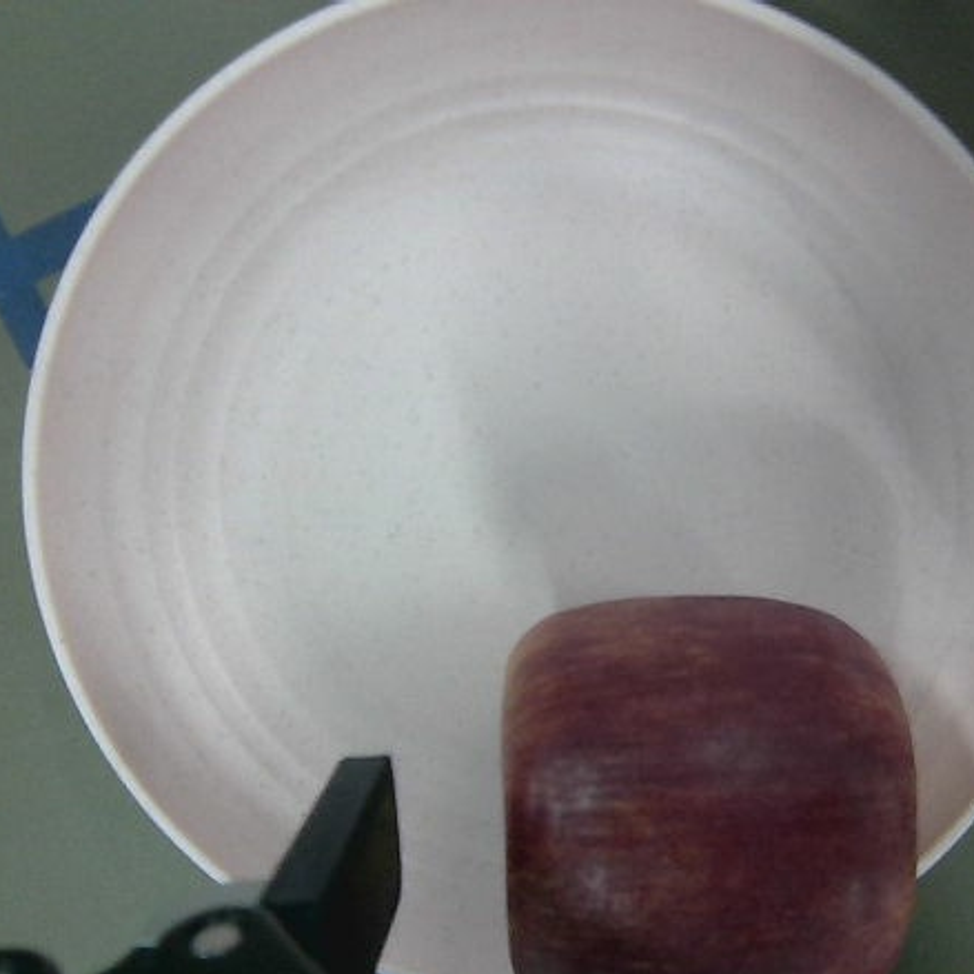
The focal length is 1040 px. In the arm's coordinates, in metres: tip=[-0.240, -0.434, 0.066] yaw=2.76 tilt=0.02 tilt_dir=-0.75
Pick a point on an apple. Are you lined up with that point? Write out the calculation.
Apple: pixel (711, 764)
Going straight down, the gripper lands at: (707, 780)
Offset right in the picture ≈ 0.001 m
Offset up in the picture ≈ 0.006 m
Picture right, in the arm's axes = (cos(yaw), sin(yaw)) = (cos(2.76), sin(2.76)) = (-0.928, 0.372)
Picture up, in the arm's axes = (-sin(yaw), cos(yaw)) = (-0.372, -0.928)
Move = offset right × picture right + offset up × picture up = 0.001 × (-0.928, 0.372) + 0.006 × (-0.372, -0.928) = (-0.003, -0.005) m
Target = tip + move = (-0.240, -0.434) + (-0.003, -0.005) = (-0.243, -0.439) m
Length of the move = √((-0.003)² + (-0.005)²) = 0.006 m
Lined up (within 0.02 m)? 0.006 < 0.02, so yes
